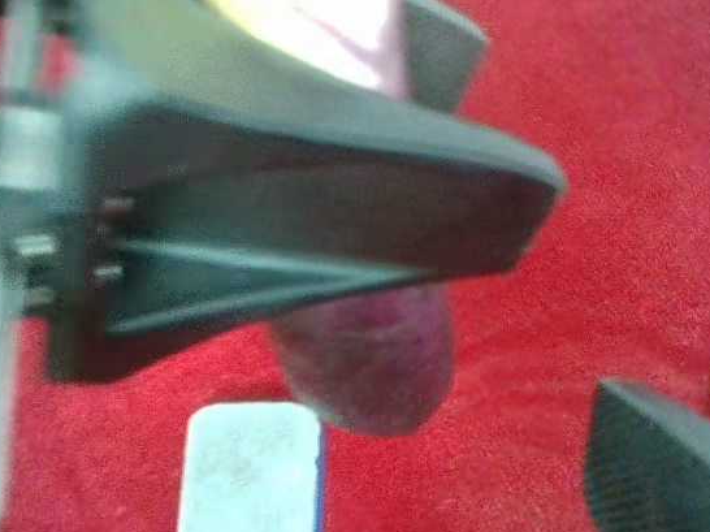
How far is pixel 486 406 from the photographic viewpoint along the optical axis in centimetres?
32.8

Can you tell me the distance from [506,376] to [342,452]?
0.07 metres

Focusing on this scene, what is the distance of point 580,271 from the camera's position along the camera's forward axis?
1.132 feet

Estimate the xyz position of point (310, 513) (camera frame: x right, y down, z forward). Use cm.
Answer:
(-1.7, 9.4, 30.2)

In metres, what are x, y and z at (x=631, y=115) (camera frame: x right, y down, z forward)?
(0.126, -0.069, 0.372)

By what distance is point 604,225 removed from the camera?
0.35 m

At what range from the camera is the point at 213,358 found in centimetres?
35.9

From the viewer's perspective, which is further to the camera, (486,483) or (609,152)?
(609,152)

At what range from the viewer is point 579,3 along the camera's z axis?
40.2 cm

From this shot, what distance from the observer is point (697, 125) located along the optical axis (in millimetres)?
363

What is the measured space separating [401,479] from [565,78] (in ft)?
0.67

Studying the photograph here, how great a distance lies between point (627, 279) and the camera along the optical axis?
340 millimetres

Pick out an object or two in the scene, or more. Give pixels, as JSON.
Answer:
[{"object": "eggplant", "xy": [373, 354]}]

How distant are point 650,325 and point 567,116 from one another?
0.353 ft

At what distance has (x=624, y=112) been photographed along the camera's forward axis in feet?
1.22

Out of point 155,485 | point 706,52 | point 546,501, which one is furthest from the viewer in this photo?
point 706,52

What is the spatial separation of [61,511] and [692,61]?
0.35 metres
